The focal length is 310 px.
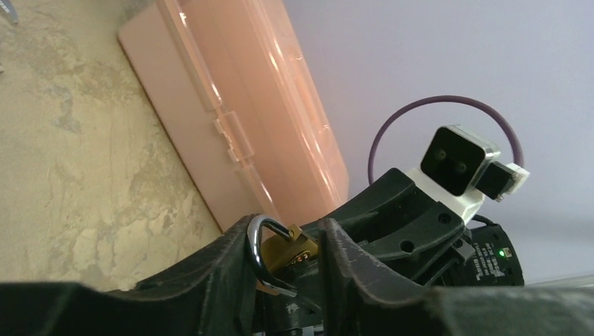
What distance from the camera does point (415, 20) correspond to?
0.596m

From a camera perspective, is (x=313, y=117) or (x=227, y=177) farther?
(x=313, y=117)

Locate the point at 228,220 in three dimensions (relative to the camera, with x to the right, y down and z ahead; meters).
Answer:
(-0.112, 0.085, 0.515)

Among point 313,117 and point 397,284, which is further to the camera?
point 313,117

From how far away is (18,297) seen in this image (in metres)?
0.033

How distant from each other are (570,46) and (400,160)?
0.355m

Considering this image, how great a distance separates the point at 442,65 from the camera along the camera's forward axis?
23.67 inches

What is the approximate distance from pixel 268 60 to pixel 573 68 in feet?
1.825

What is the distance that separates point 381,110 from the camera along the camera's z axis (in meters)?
0.650

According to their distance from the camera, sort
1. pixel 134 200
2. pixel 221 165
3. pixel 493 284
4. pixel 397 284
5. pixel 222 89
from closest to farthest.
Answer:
pixel 397 284, pixel 493 284, pixel 134 200, pixel 222 89, pixel 221 165

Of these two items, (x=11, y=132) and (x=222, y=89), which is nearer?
(x=11, y=132)

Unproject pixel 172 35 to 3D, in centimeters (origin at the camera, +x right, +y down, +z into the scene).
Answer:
(-16.5, -17.5, 41.7)

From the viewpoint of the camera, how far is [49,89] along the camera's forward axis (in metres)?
0.341

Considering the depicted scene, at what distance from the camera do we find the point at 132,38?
0.444m

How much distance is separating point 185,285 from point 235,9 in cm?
40.3

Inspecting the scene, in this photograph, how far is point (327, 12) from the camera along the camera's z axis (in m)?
0.634

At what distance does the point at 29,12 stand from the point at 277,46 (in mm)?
276

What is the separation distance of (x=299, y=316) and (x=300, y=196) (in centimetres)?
16.7

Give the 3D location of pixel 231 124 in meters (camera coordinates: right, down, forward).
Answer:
(-0.092, -0.061, 0.443)

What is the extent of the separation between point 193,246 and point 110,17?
0.355m

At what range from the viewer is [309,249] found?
0.508 feet

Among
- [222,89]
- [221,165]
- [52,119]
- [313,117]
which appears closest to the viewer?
[52,119]

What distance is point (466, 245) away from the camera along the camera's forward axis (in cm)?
19.6
